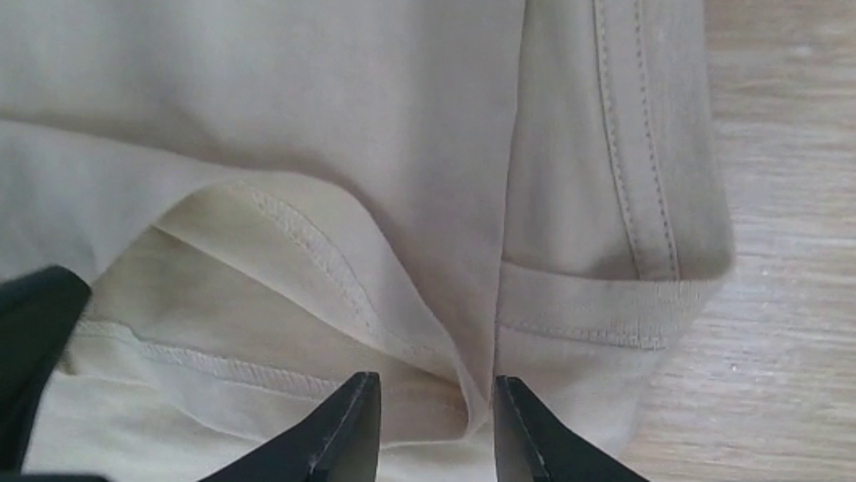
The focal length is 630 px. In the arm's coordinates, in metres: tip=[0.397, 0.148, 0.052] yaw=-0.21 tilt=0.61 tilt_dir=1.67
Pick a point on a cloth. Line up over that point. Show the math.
Cloth: pixel (322, 154)
Spot straight below the gripper: (448, 360)
Gap right in the image ≈ -0.038 m
Gap up in the image ≈ 0.051 m
Image right, in the arm's axes = (cos(yaw), sin(yaw)) = (cos(-0.21), sin(-0.21)) = (0.978, -0.208)
Image up, in the arm's axes = (-sin(yaw), cos(yaw)) = (0.208, 0.978)
Move = gap right · image right + gap up · image up = -0.038 · (0.978, -0.208) + 0.051 · (0.208, 0.978) = (-0.027, 0.058) m
Goal = tip + move = (0.397, 0.148) + (-0.027, 0.058) = (0.370, 0.206) m
Distance to move = √((-0.027)² + 0.058²) = 0.064 m
Already lined up (within 0.02 m)? 0.064 ≥ 0.02, so no
